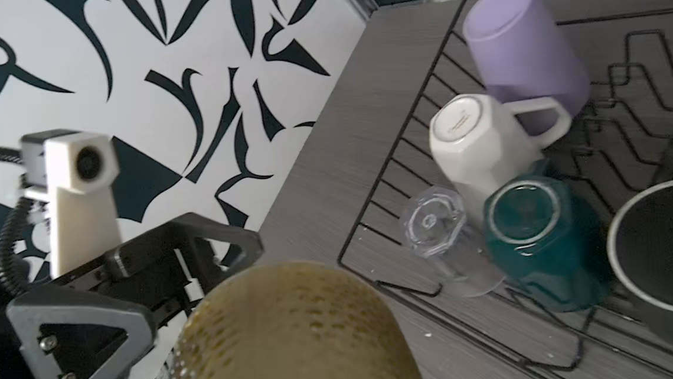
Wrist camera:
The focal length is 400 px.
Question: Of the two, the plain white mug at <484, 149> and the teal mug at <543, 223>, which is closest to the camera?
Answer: The teal mug.

